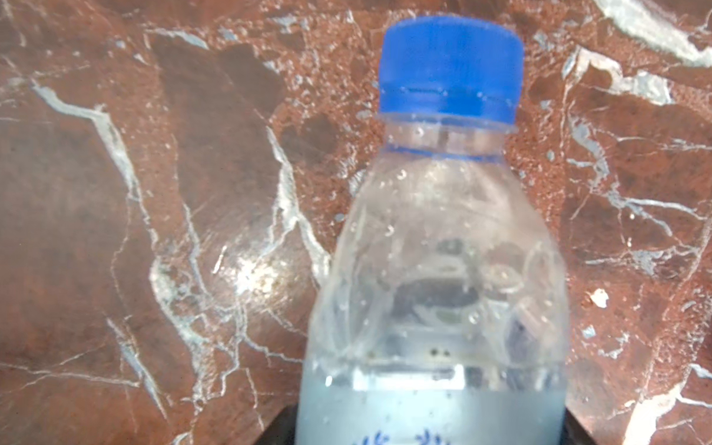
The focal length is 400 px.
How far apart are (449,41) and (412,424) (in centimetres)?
6.9

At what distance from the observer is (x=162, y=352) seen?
13.5 centimetres

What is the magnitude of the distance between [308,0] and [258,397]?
0.375ft

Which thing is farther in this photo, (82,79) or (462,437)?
(82,79)

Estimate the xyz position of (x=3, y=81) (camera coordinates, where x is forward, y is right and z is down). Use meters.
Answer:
(0.125, -0.094, -0.037)

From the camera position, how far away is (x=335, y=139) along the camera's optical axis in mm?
120

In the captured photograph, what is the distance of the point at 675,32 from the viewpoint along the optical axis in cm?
10.6

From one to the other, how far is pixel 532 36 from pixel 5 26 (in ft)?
0.479

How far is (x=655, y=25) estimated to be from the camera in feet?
0.347

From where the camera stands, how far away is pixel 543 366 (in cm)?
7.3

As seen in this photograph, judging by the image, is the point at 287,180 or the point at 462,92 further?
the point at 287,180

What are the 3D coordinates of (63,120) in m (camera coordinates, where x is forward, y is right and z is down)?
(0.126, -0.080, -0.027)

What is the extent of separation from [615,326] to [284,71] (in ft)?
0.428

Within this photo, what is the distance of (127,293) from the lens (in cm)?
13.3

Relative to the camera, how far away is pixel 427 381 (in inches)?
2.76

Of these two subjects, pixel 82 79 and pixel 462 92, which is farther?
pixel 82 79

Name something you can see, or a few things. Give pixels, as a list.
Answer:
- clear blue-capped bottle (440, 280)

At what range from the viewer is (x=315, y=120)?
12.0 centimetres
